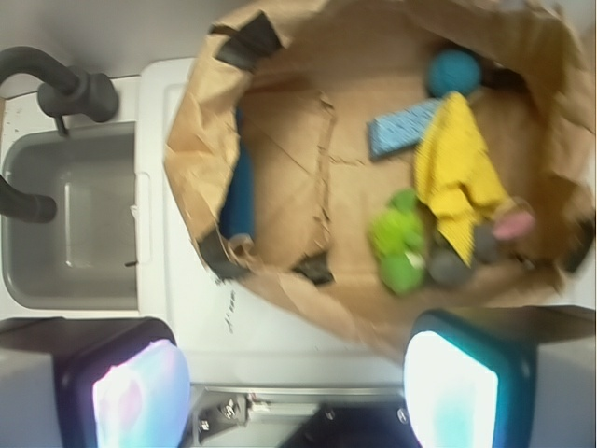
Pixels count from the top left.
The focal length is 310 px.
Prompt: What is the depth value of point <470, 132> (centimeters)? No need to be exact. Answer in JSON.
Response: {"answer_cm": 21}

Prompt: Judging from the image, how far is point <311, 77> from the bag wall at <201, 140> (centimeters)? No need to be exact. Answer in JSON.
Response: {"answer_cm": 14}

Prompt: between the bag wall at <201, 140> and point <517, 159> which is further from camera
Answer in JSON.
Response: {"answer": "point <517, 159>"}

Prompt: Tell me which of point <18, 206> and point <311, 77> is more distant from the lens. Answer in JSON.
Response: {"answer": "point <311, 77>"}

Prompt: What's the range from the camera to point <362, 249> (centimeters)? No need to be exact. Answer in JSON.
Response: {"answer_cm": 25}

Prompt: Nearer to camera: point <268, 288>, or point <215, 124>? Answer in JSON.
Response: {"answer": "point <268, 288>"}

